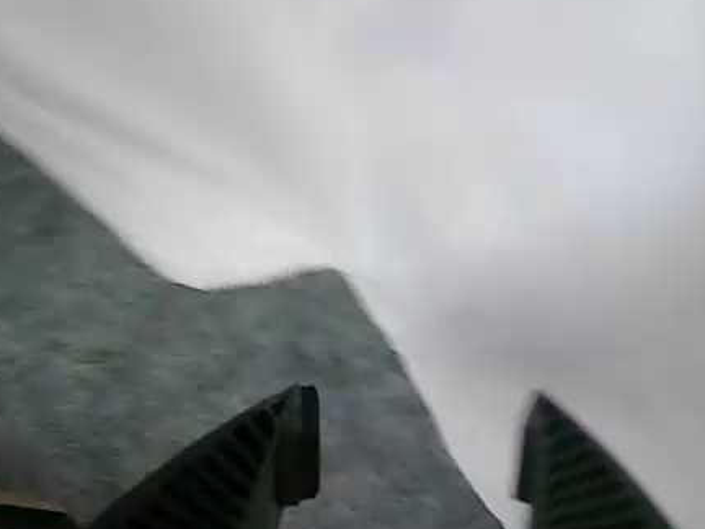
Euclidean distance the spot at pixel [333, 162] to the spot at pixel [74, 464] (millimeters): 121
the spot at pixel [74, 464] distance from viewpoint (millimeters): 214
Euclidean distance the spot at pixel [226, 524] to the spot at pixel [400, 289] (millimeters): 96
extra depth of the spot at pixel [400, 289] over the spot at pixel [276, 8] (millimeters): 29
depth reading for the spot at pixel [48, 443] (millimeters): 210
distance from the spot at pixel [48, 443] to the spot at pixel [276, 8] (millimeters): 137
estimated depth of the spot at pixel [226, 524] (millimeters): 97
